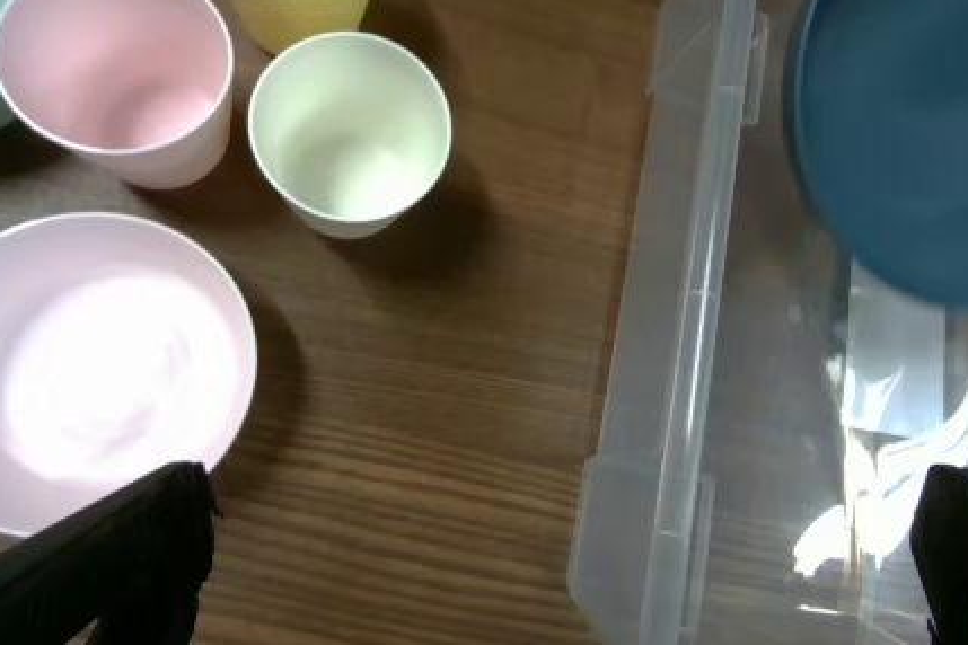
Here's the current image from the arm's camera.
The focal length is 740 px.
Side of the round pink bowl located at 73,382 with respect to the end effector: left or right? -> Left.
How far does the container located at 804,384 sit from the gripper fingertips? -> 343 mm.
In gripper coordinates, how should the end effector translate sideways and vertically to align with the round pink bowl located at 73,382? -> Left by 207 mm, down by 115 mm.
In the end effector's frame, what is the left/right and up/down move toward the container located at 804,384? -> Right by 131 mm, down by 180 mm.
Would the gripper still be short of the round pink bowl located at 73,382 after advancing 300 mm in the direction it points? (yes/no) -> No.
